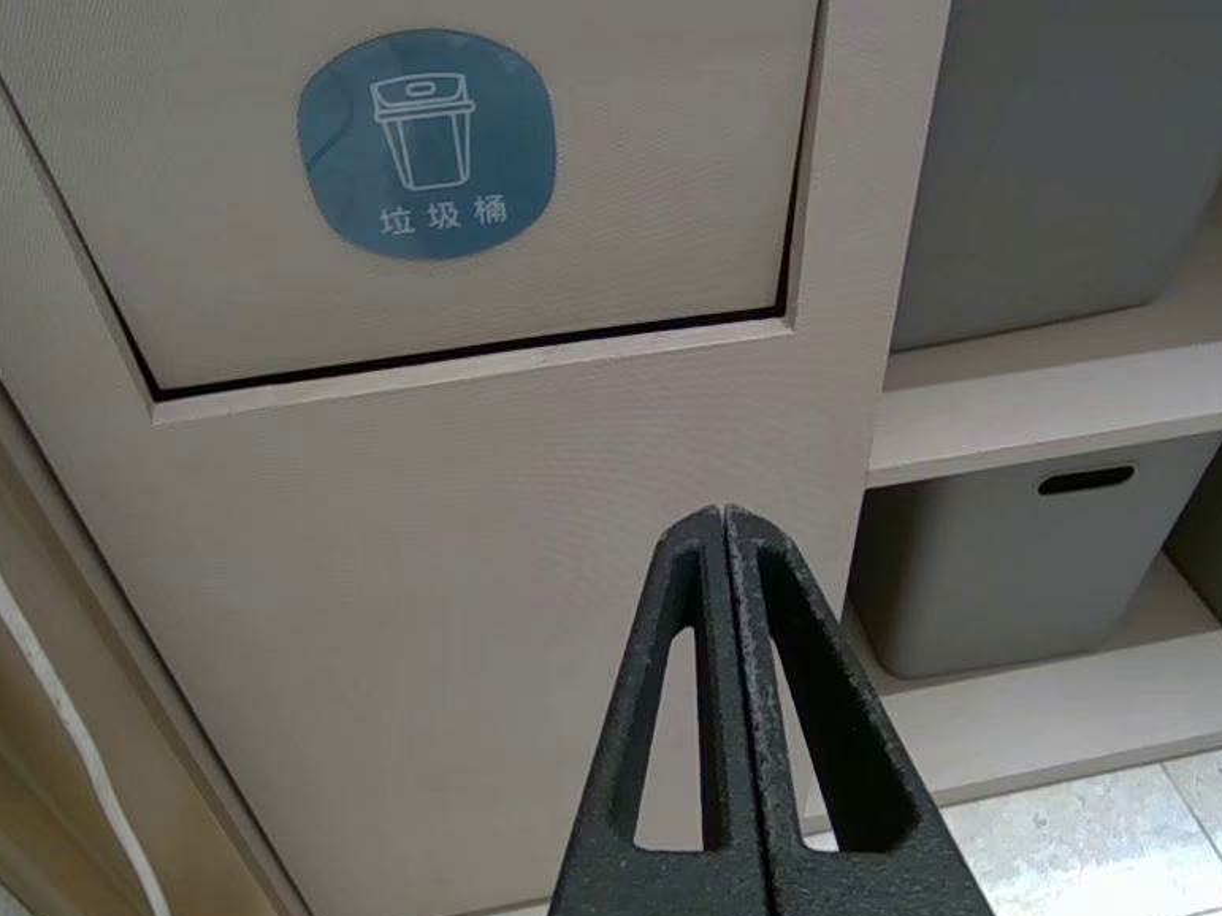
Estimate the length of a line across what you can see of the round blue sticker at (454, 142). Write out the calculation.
True size: about 10.0 cm
Opposite edges: (301, 155), (552, 134)
Apparent size = sqrt((552 - 301)^2 + (155 - 134)^2) = 252 px
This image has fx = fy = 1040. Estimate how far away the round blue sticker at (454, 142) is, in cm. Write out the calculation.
Distance from the camera = focal length * true size / apparent size = 1040 * 10.0 / 252 = 41.3 cm
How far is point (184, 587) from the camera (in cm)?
53.0
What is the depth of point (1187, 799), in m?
0.95
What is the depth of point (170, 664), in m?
0.57
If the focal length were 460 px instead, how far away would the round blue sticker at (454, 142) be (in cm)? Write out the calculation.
Distance from the camera = focal length * true size / apparent size = 460 * 10.0 / 252 = 18.3 cm
